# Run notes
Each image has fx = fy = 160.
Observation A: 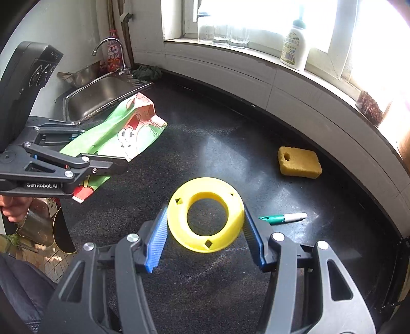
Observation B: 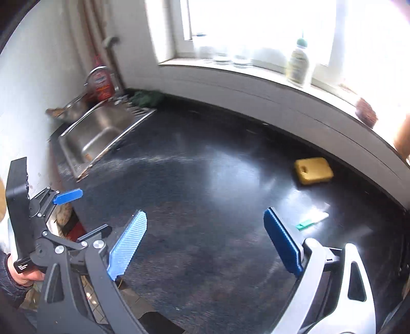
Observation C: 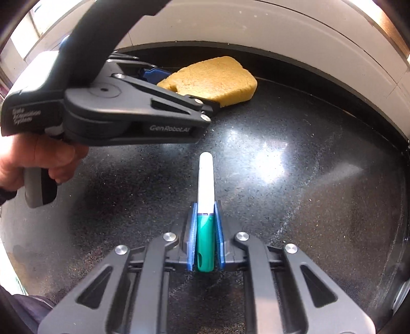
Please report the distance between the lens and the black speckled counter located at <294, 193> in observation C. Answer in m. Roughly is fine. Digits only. 0.13
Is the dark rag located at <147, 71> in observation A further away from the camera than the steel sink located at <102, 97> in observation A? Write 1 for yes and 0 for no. 0
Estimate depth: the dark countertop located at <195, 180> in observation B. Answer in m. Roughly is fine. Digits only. 0.37
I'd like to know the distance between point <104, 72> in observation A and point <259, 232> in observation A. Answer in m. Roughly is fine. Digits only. 1.14
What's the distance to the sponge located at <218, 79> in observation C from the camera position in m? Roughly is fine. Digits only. 0.15
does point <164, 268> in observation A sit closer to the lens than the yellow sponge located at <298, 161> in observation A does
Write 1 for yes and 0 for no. 1
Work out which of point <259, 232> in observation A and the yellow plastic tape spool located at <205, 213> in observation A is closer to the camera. point <259, 232> in observation A
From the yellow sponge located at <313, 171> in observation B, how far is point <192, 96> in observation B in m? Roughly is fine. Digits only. 0.46
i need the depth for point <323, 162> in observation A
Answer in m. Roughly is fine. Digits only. 0.31
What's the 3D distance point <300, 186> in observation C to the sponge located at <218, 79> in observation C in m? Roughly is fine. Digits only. 0.14
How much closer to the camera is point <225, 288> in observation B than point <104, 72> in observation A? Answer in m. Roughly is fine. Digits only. 0.49
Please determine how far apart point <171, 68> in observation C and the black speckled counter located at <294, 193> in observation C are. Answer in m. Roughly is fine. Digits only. 0.24
